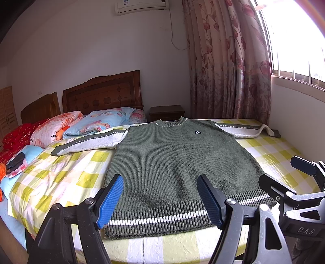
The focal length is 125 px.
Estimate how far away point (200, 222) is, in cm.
17.2
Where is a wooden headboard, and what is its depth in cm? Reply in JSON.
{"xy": [101, 93], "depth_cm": 169.5}
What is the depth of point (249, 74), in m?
0.548
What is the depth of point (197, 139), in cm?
41.5
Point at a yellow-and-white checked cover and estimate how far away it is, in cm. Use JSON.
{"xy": [61, 178], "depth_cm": 27.4}
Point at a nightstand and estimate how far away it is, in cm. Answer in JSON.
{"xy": [166, 113], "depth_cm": 161.9}
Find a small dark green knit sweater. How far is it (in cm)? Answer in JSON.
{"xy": [178, 162], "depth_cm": 32.0}
